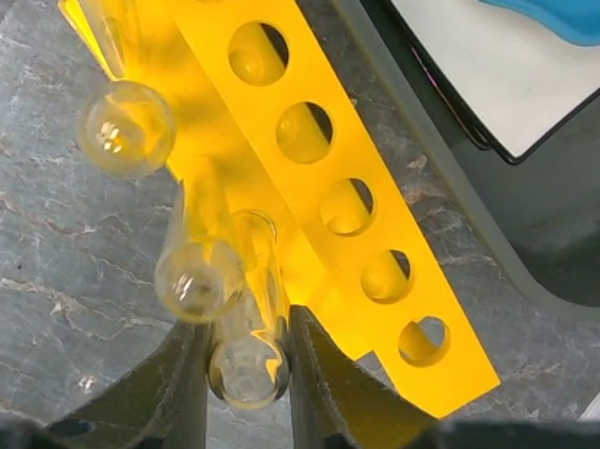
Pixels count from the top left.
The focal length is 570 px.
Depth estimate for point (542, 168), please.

About 319mm.

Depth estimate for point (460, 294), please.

About 329mm.

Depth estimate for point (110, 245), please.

About 288mm.

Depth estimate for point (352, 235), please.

About 216mm.

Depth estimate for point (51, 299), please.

About 287mm.

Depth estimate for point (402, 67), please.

About 285mm.

